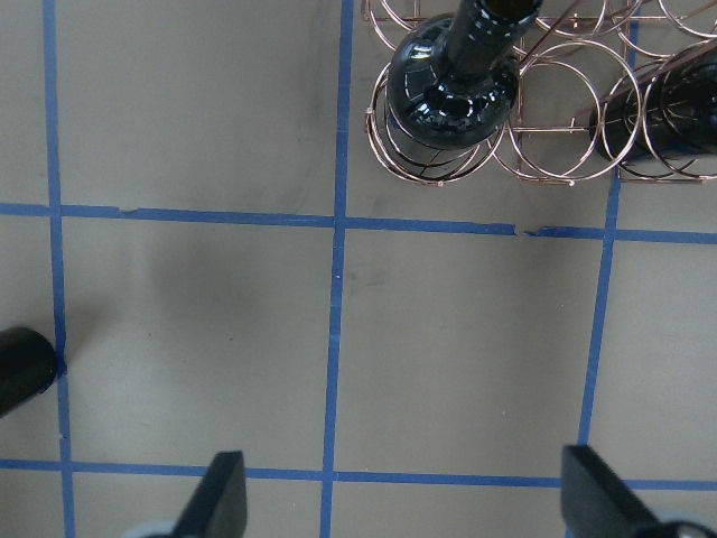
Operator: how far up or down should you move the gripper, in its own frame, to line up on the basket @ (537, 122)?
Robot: 155 mm up.
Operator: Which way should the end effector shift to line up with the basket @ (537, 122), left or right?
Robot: Right.
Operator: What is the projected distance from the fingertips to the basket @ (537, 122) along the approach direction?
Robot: 291 mm.
